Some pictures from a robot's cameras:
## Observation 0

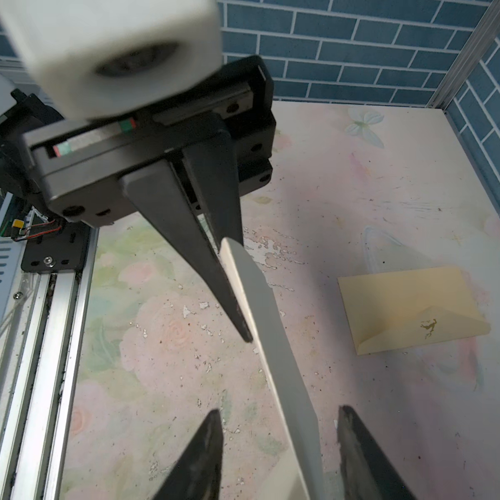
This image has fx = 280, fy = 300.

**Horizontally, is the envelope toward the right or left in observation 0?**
Right

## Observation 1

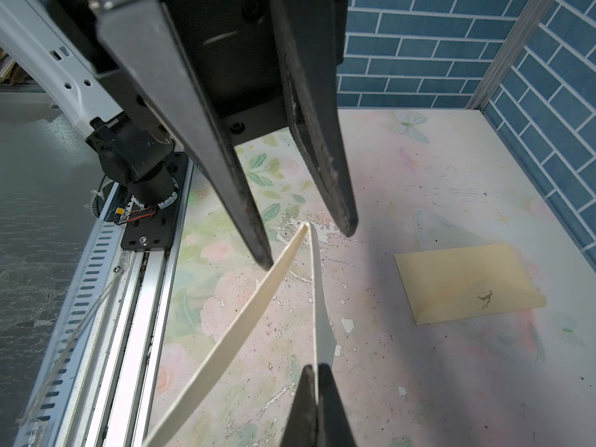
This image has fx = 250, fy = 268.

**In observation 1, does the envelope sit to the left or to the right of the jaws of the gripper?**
Right

